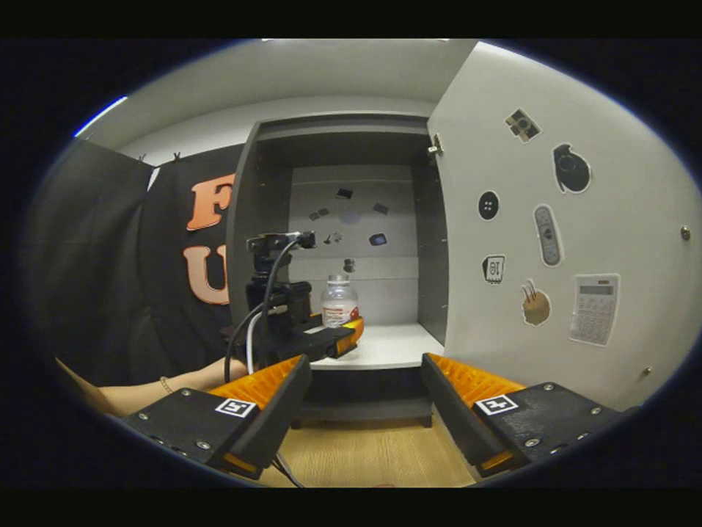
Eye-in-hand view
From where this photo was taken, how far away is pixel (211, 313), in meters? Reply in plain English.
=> The distance from the camera to pixel (211, 313) is 0.807 meters.
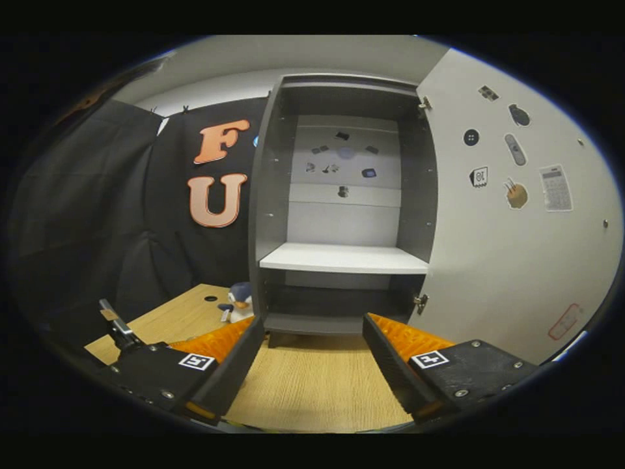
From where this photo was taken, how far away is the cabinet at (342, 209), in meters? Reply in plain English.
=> The distance from the camera to the cabinet at (342, 209) is 0.651 meters.
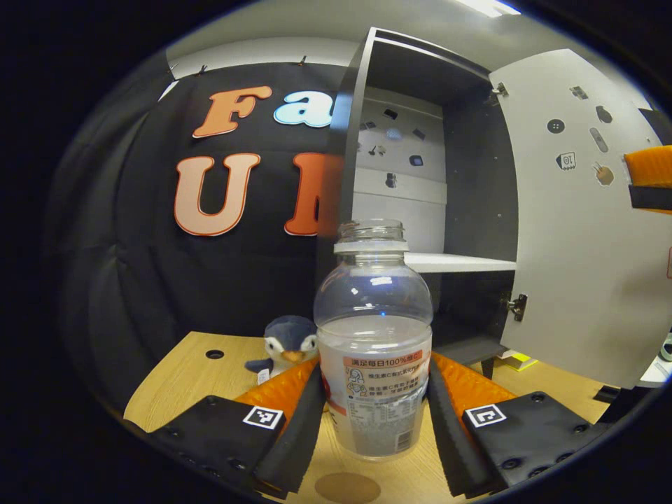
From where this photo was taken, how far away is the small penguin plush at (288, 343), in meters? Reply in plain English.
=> The distance from the camera to the small penguin plush at (288, 343) is 0.329 meters.
